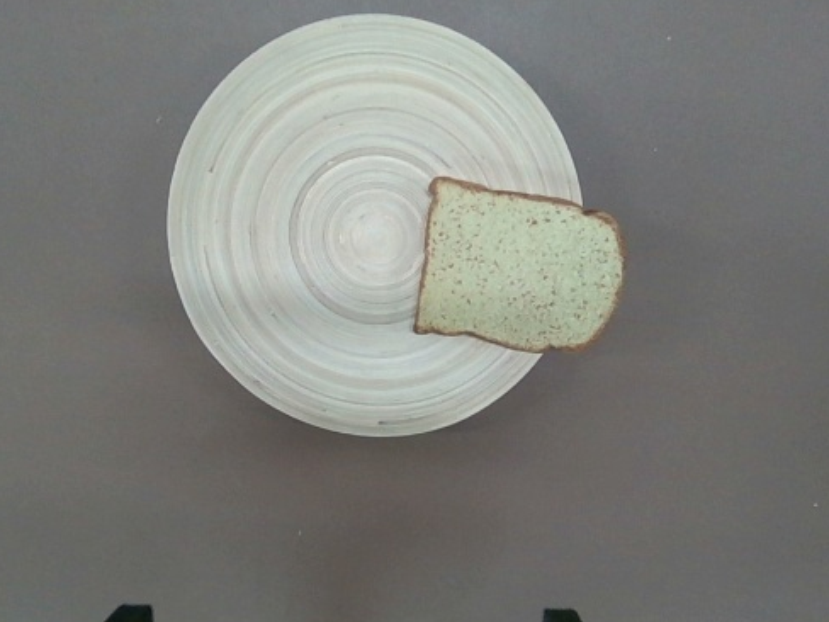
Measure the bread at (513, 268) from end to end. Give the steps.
Real size ≈ 13.9 cm
Endpoints: (425, 253), (618, 287)
Size in pixels = √((618 − 425)² + (287 − 253)²) = 196 px
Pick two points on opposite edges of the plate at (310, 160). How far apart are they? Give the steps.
Real size ≈ 29.8 cm
Endpoints: (313, 423), (421, 21)
Size in pixels = √((421 − 313)² + (423 − 21)²) = 416 px
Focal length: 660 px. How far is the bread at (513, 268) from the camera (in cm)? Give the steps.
Depth = focal length × real size / size in pixels = 660 × 13.9 / 196 = 46.8 cm
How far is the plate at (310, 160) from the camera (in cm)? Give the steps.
Depth = focal length × real size / size in pixels = 660 × 29.8 / 416 = 47.3 cm
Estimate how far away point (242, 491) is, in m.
0.59
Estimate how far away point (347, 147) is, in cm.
48.2
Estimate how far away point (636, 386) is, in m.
0.55
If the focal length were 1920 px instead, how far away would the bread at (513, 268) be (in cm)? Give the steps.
Depth = focal length × real size / size in pixels = 1920 × 13.9 / 196 = 136.2 cm
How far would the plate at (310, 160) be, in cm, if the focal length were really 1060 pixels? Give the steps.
Depth = focal length × real size / size in pixels = 1060 × 29.8 / 416 = 75.9 cm
